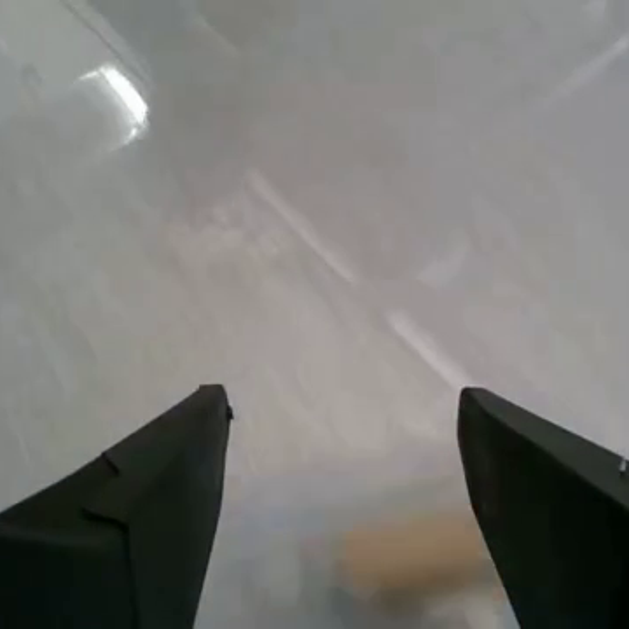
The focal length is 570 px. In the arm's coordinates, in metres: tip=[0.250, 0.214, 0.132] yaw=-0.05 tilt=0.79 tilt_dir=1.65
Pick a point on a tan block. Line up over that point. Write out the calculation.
Tan block: pixel (411, 558)
Going straight down, the gripper lands at: (363, 495)
Offset right in the image ≈ 0.018 m
Offset up in the image ≈ -0.024 m
Image right, in the arm's axes = (cos(yaw), sin(yaw)) = (cos(-0.05), sin(-0.05)) = (0.999, -0.050)
Image up, in the arm's axes = (-sin(yaw), cos(yaw)) = (0.050, 0.999)
Move = offset right · image right + offset up · image up = 0.018 · (0.999, -0.050) + (-0.024) · (0.050, 0.999) = (0.017, -0.025) m
New position = tip + move = (0.250, 0.214) + (0.017, -0.025) = (0.267, 0.189) m
Length of the move = √(0.017² + (-0.025)²) = 0.030 m
Lined up to begin with (within 0.02 m)? 0.030 ≥ 0.02, so no
